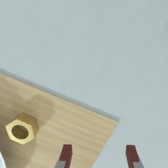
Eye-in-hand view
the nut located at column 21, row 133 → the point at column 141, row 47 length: 5.7 inches.
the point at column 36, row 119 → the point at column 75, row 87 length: 2.1 inches.
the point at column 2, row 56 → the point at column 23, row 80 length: 1.1 inches.
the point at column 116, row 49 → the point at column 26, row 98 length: 3.8 inches.
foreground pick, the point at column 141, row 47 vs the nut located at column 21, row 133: The point at column 141, row 47.
